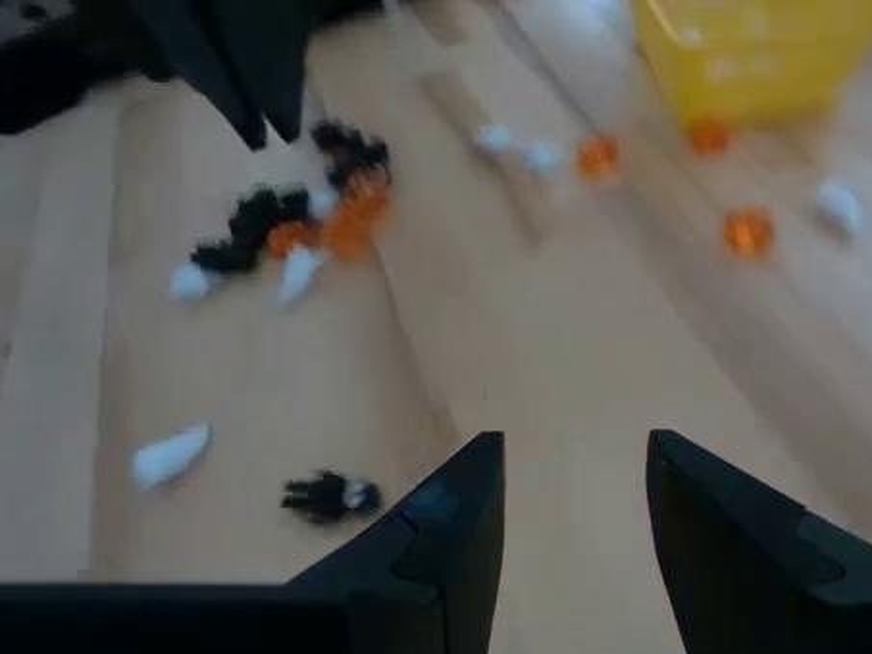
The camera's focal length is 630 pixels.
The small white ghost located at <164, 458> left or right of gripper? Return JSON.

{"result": "left"}

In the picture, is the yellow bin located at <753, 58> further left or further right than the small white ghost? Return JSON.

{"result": "right"}

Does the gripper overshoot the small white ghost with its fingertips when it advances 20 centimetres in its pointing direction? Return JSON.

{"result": true}

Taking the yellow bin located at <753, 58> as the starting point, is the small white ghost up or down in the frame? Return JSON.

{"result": "down"}

